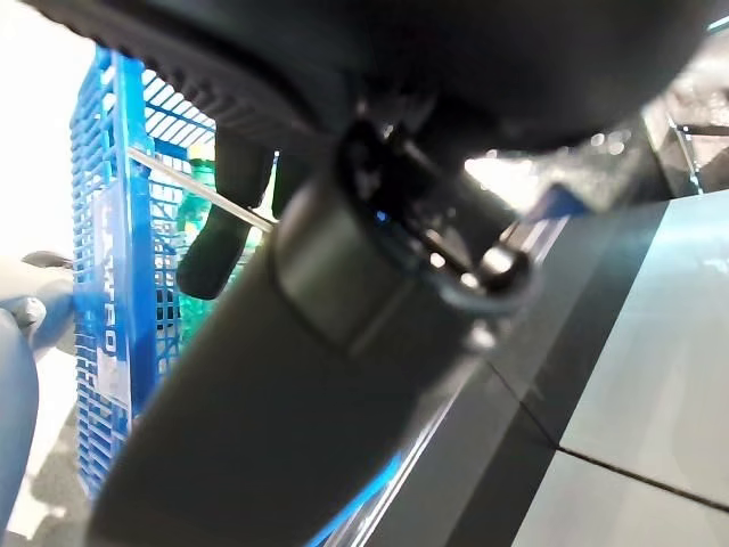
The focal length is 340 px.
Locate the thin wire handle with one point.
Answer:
[182, 182]

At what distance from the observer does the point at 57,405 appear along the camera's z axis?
0.41 metres

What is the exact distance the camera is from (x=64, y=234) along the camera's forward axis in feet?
1.43

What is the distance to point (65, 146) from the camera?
17.18 inches

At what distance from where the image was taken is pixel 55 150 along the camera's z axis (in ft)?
1.41

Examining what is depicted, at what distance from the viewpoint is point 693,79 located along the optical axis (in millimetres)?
872

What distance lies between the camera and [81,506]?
0.41 meters
